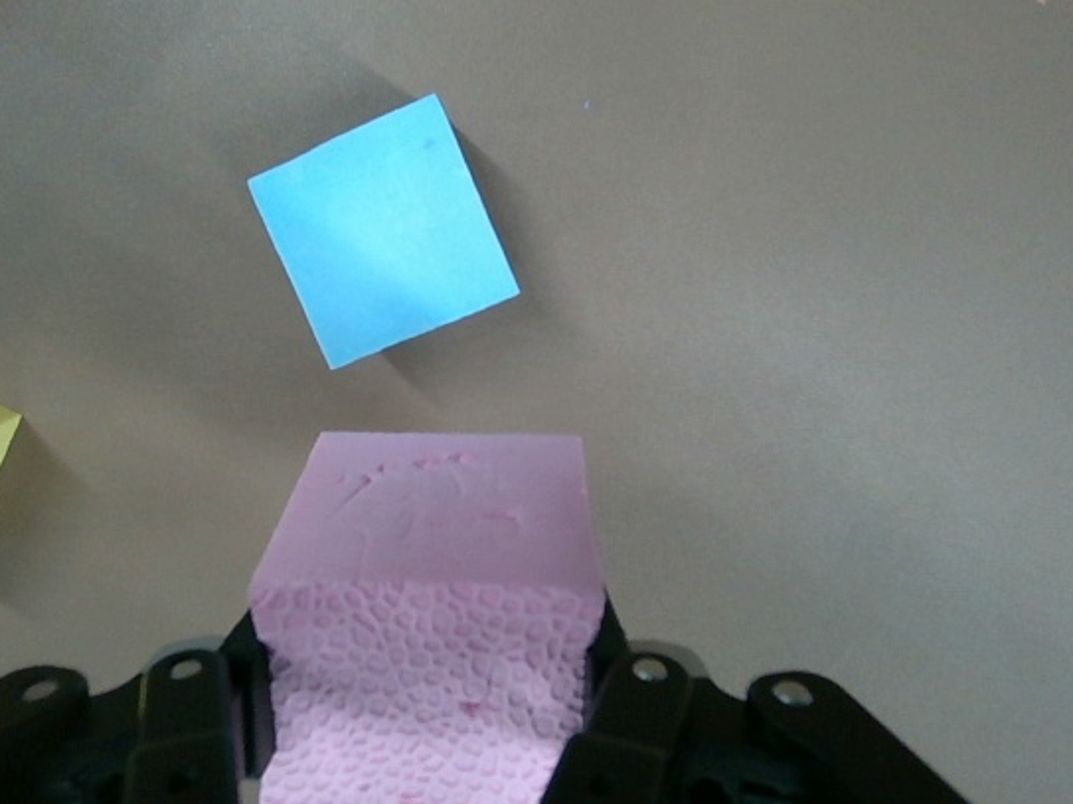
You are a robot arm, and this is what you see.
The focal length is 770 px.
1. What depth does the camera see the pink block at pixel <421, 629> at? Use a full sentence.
Seen from the camera, the pink block at pixel <421, 629> lies at a depth of 12.5 cm.
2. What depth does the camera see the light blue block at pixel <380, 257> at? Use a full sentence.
Seen from the camera, the light blue block at pixel <380, 257> lies at a depth of 22.0 cm.
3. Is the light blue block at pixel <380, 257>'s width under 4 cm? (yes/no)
no
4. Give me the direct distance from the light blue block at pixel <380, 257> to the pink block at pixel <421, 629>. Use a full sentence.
The segment joining the light blue block at pixel <380, 257> and the pink block at pixel <421, 629> has a length of 12.0 cm.
